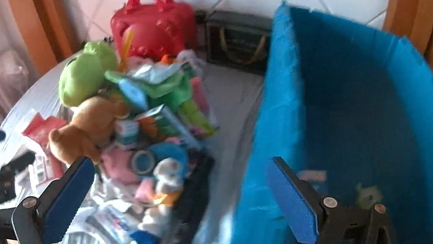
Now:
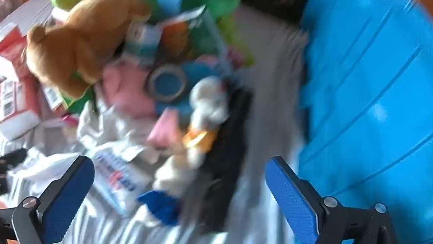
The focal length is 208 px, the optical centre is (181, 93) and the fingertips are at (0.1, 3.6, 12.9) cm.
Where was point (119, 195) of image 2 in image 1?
[119, 233]
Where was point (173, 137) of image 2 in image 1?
[150, 197]
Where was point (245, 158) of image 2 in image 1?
[207, 207]
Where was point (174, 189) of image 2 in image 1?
[152, 229]
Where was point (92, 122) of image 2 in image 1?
[99, 188]
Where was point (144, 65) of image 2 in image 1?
[129, 148]
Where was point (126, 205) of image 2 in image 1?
[124, 240]
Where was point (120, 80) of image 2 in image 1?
[113, 161]
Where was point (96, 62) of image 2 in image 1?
[96, 151]
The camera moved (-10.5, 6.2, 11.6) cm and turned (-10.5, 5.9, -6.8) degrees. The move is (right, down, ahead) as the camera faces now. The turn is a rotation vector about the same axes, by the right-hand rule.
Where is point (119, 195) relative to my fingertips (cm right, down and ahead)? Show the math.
In image 1: (119, 233)
Lens distortion: too large to triangulate
Estimated depth ≈ 25.3 cm
Right of the camera ≈ -8.6 cm
Down from the camera ≈ 14.1 cm
Offset = (right, down, depth) - fingertips = (-8.6, 14.1, 25.3) - (0.1, 3.6, 12.9) = (-8.7, 10.5, 12.4) cm
Between the fingers? no
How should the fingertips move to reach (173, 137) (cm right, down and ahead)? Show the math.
In image 1: (150, 197)
Lens distortion: too large to triangulate
Estimated depth ≈ 26.3 cm
Right of the camera = (x - centre x) · depth / focal length = (173 - 181) · 26.3 / 208 = -1.0 cm
Down from the camera = (y - centre y) · depth / focal length = (137 - 93) · 26.3 / 208 = 5.6 cm
Offset = (right, down, depth) - fingertips = (-1.0, 5.6, 26.3) - (0.1, 3.6, 12.9) = (-1.1, 2.0, 13.4) cm
Between the fingers? no
